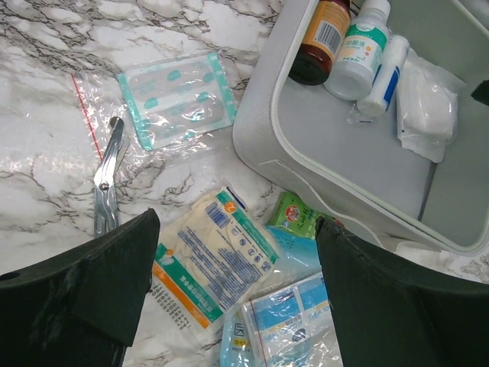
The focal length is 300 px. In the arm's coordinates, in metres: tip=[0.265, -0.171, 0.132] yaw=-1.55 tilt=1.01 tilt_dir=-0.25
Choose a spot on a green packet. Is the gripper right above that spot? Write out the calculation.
Green packet: at (294, 217)
Where the gripper would land: (188, 219)
Gap right in the picture ≈ 0.095 m
Gap up in the picture ≈ 0.001 m
Picture right, in the arm's axes = (cos(yaw), sin(yaw)) = (cos(-1.55), sin(-1.55)) = (0.021, -1.000)
Picture up, in the arm's axes = (-sin(yaw), cos(yaw)) = (1.000, 0.021)
Move = gap right × picture right + gap up × picture up = 0.095 × (0.021, -1.000) + 0.001 × (1.000, 0.021) = (0.003, -0.095) m
Goal = tip + move = (0.265, -0.171) + (0.003, -0.095) = (0.268, -0.266) m
Distance to move = √(0.003² + (-0.095)²) = 0.095 m
Lined up (within 0.02 m)? 0.095 ≥ 0.02, so no
